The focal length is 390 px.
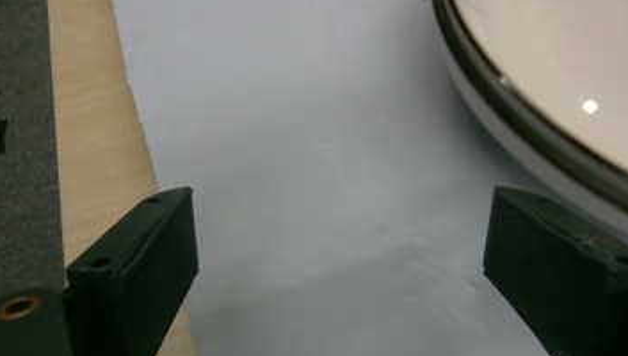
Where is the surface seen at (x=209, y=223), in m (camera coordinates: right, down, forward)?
(-0.034, 0.015, 0.124)

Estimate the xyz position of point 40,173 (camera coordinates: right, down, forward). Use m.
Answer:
(-0.575, -0.009, 0.795)

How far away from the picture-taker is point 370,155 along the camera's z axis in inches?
5.34

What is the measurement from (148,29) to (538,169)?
0.154 meters

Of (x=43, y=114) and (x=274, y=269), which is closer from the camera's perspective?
(x=274, y=269)

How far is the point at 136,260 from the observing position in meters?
0.066

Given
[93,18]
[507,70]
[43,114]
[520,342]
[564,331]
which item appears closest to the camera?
[564,331]

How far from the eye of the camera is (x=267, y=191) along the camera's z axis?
12.9cm

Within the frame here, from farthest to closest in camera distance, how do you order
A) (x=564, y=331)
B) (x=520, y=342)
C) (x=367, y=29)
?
(x=367, y=29), (x=520, y=342), (x=564, y=331)

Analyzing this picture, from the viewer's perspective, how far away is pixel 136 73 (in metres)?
0.150

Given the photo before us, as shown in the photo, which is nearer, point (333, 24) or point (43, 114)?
point (333, 24)

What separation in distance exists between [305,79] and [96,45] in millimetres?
107

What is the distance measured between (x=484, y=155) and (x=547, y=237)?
6.9 cm

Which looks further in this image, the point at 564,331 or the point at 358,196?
the point at 358,196

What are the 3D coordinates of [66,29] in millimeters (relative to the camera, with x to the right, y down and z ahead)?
(-121, -73, 186)

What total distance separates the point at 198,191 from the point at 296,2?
0.096m

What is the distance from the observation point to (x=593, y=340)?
6.3 cm

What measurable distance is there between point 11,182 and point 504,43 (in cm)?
95.4

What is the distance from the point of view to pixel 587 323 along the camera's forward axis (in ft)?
0.210

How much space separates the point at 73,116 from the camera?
0.536 feet

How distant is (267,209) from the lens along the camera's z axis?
12.7 centimetres

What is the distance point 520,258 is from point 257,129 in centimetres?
9.4

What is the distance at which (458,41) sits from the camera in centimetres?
11.2
